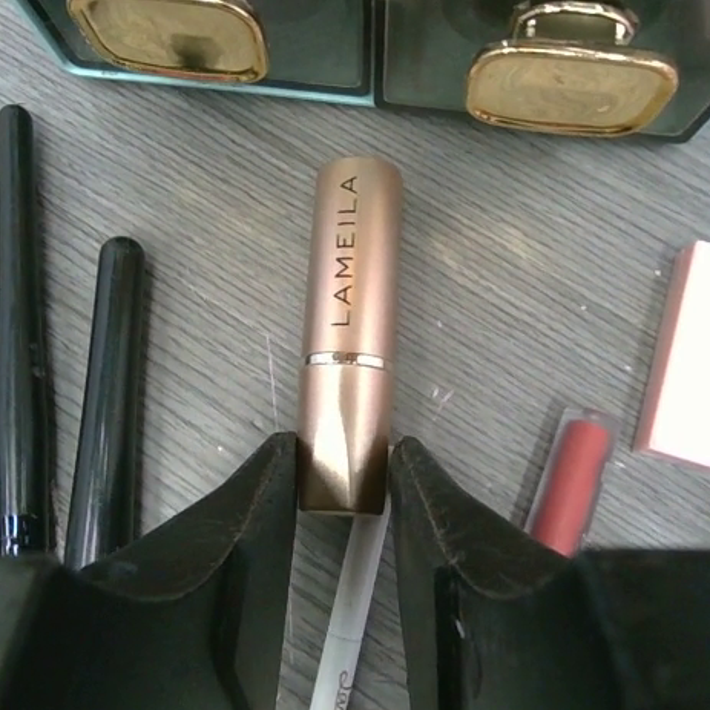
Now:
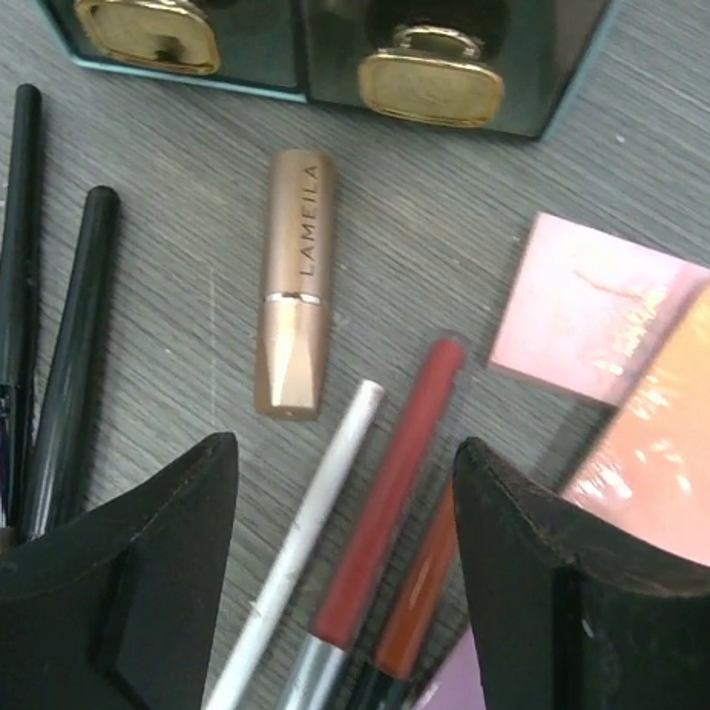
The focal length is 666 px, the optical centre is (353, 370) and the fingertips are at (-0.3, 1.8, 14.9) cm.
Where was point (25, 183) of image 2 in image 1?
[19, 234]
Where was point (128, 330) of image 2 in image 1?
[167, 424]
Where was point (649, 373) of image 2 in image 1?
out of view
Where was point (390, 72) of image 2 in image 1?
[511, 71]
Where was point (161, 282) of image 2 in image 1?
[205, 358]
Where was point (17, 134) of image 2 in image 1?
[4, 170]
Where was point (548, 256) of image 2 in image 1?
[708, 297]
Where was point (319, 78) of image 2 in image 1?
[392, 75]
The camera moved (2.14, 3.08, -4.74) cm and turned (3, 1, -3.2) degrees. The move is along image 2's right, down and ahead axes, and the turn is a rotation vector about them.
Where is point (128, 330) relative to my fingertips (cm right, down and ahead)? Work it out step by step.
Same point in image 1: (167, 424)
Lens distortion: small
With the camera's turn undone = (167, 424) rotated by (-3, -1, 3.2) degrees = (150, 449)
Parallax in y = 449 − 330 = 119 px
Pixels from centre = 449 − 370 = 79 px
Depth = (focal length × move down − pixels from centre × move ahead) / parallax = (666 × 3.08 − 79 × (-4.74)) / 119 = (2051.28 − (-374.46)) / 119 = 2425.74 / 119 = 20.4 cm
Right of the camera = (x − centre x) × depth / focal length = (128 − 353) × 20.4 / 666 = -6.9 cm
Down from the camera = (y − centre y) × depth / focal length = (330 − 370) × 20.4 / 666 = -1.2 cm
From the fingertips = (right, down, depth) − fingertips = (-6.9, -1.2, 20.4) − (-0.3, 1.8, 14.9) = (-6.6, -3.0, 5.5) cm
Between the fingers? no
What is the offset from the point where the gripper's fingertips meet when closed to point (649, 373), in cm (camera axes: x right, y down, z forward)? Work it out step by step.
Same point in image 1: out of view, so can't triangulate
Estimated depth ≈ 18.0 cm
Right of the camera = (x − centre x) × depth / focal length = (649 − 353) × 18.0 / 666 = 8.0 cm
Down from the camera = (y − centre y) × depth / focal length = (373 − 370) × 18.0 / 666 = 0.1 cm
From the fingertips = (right, down, depth) − fingertips = (8.0, 0.1, 18.0) − (-0.3, 1.8, 14.9) = (8.3, -1.7, 3.1) cm
Between the fingers? no
